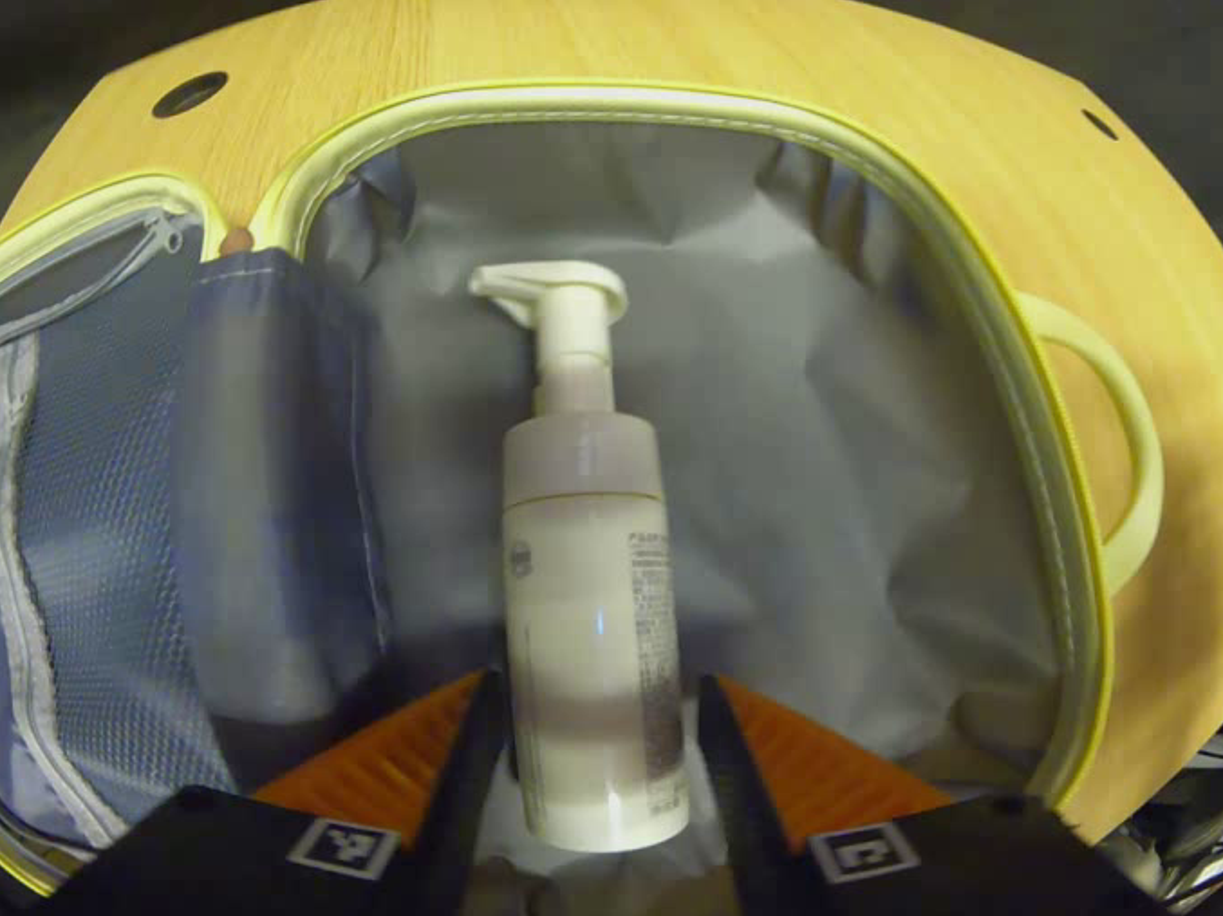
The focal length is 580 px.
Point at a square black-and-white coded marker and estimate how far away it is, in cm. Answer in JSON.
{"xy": [342, 846], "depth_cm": 5.8}
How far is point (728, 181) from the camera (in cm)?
19.3
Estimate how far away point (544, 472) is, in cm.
14.2
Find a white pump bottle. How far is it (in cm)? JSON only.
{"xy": [582, 521], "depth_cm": 13.6}
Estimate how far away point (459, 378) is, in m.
0.196
